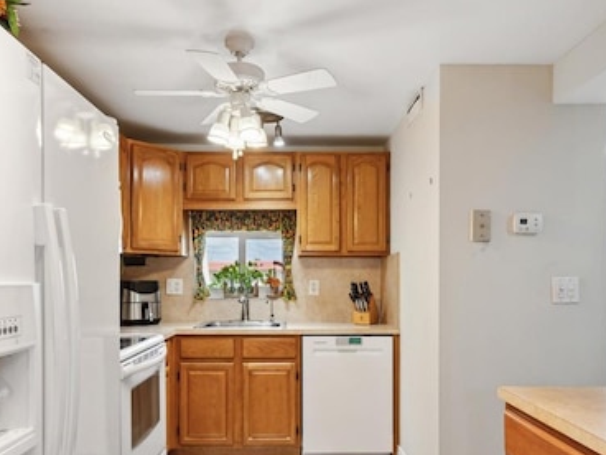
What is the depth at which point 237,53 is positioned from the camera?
2414 mm

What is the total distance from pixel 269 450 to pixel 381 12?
281 cm

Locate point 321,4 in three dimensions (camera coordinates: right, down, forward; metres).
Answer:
(0.07, -0.87, 2.09)

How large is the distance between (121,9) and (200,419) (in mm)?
2558

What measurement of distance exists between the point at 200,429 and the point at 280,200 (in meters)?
1.76

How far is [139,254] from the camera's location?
383 cm

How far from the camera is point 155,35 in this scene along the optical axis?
234 centimetres

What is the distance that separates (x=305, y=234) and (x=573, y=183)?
74.3 inches

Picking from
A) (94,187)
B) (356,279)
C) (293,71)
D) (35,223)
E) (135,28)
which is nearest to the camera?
(35,223)

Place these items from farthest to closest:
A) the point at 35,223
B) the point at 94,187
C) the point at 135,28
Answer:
the point at 135,28
the point at 94,187
the point at 35,223

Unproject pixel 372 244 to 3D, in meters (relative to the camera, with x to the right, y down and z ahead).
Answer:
(0.53, 0.14, 3.91)

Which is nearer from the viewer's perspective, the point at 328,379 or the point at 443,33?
the point at 443,33

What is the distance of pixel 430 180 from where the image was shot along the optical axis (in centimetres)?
281

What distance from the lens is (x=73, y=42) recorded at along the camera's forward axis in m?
2.40

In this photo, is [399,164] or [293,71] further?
[399,164]

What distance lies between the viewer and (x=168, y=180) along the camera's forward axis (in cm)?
388

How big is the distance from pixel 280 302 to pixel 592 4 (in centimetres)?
288

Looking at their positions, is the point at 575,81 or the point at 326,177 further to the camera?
the point at 326,177

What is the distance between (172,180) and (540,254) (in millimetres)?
2589

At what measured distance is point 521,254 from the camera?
262 cm

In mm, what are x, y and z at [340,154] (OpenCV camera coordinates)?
(279, -545, 3956)

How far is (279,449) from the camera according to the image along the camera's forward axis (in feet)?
11.4

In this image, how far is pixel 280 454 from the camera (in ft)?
11.4
